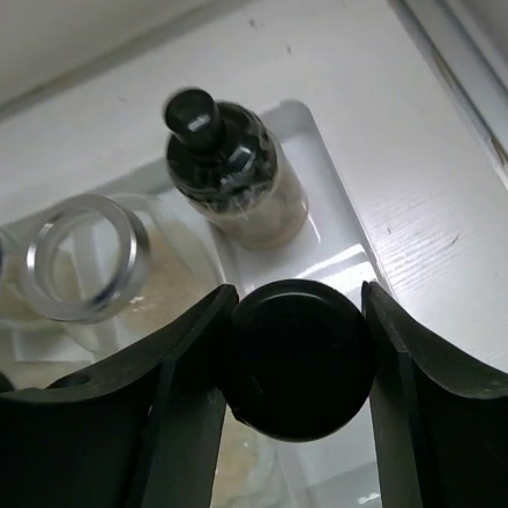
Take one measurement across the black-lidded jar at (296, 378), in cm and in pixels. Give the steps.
Real span ≈ 4.1 cm
Edge pixels: (296, 279), (296, 441)
Apparent span = 441 − 279 = 162 px
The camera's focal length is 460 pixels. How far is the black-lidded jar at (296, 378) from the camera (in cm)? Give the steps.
Depth = focal length × real span ÷ apparent span = 460 × 4.1 ÷ 162 = 11.6 cm
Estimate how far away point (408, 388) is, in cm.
7.6
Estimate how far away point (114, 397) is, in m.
0.062
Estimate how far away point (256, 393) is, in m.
0.113
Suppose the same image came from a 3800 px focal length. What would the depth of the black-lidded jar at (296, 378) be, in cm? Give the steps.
Depth = focal length × real span ÷ apparent span = 3800 × 4.1 ÷ 162 = 96.2 cm
